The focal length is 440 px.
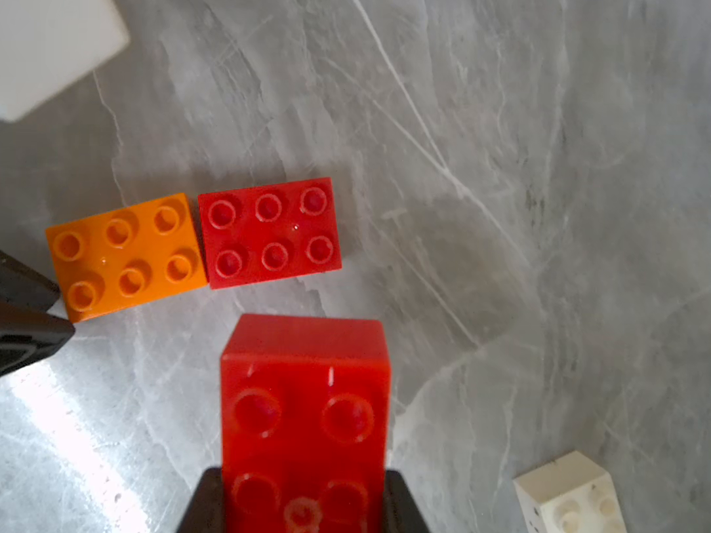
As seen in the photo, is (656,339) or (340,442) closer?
(340,442)

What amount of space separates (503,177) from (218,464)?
16.2cm

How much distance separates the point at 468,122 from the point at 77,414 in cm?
19.1

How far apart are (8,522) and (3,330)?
98 mm

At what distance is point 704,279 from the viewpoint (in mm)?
221

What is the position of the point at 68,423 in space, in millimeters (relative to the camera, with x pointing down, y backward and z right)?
(56, -161, -110)

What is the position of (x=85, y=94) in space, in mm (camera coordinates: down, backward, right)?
(-61, -155, -103)

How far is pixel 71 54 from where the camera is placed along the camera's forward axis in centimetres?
6.5

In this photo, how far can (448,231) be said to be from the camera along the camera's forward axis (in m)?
0.191

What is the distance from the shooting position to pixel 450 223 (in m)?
0.191

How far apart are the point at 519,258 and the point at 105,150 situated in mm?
174

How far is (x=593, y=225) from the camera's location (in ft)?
0.678

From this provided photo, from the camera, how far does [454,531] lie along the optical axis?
0.656ft

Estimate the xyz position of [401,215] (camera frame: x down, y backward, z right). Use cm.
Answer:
(-2.0, -18.6, 1.8)

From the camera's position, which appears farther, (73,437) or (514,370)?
(514,370)

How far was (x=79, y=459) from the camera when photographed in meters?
0.163

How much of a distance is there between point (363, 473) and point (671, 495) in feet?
0.676

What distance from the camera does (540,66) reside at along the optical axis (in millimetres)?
196

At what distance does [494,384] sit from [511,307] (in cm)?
3.2

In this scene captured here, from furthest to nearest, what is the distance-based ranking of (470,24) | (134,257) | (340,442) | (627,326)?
1. (627,326)
2. (470,24)
3. (134,257)
4. (340,442)

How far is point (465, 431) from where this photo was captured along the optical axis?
0.651 feet

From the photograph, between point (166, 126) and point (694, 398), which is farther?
point (694, 398)

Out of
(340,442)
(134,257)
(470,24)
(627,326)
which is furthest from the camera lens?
(627,326)
